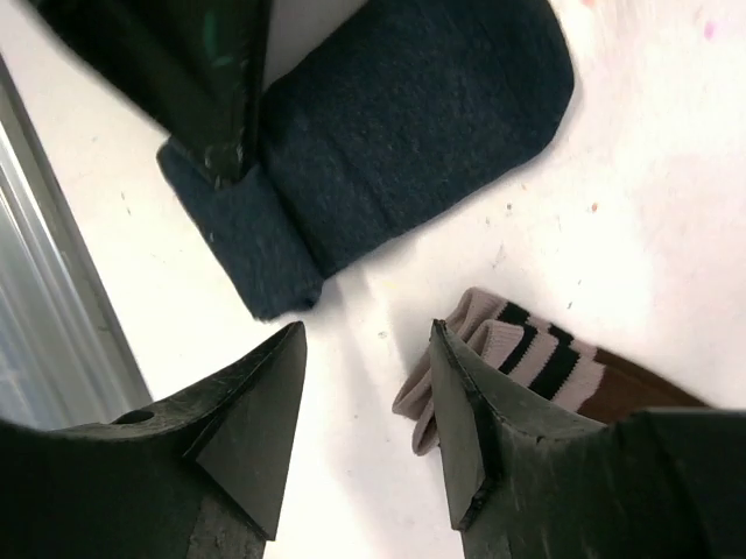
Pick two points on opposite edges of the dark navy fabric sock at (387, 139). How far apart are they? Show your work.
Actual size ~ 8.2 cm
Endpoints: (324, 43), (437, 214)
Size in the image = sqrt((437 - 324)**2 + (214 - 43)**2) = 205 px
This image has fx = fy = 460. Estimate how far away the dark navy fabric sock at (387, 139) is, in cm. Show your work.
Depth = focal length * actual size / size in the image = 460 * 8.2 / 205 = 18.4 cm
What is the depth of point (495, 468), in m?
0.064
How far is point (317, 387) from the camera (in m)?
0.222
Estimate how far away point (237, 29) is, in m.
0.142
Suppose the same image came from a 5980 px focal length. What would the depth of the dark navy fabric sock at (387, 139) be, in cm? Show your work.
Depth = focal length * actual size / size in the image = 5980 * 8.2 / 205 = 239.2 cm
